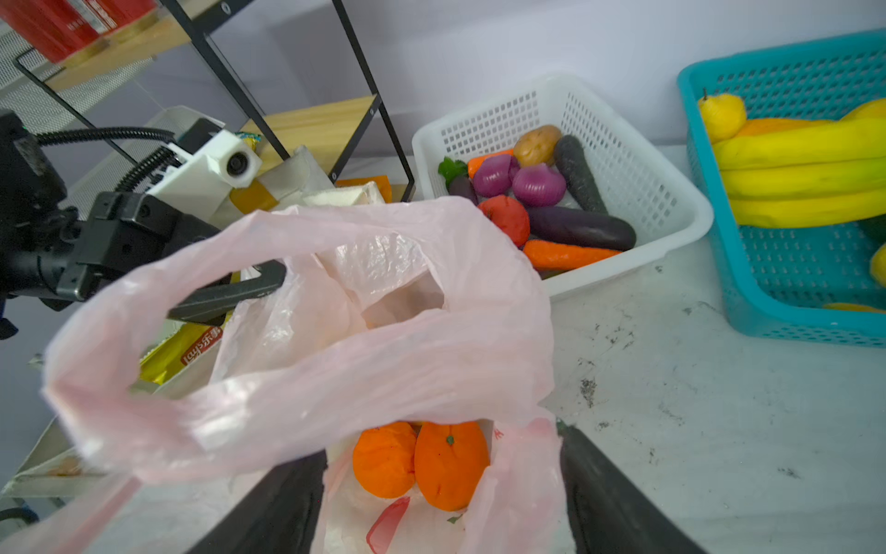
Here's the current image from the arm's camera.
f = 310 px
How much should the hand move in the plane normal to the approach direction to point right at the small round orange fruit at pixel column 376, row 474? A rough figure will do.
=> left 5 centimetres, then down 19 centimetres
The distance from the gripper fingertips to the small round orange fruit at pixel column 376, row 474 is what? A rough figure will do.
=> 23 centimetres
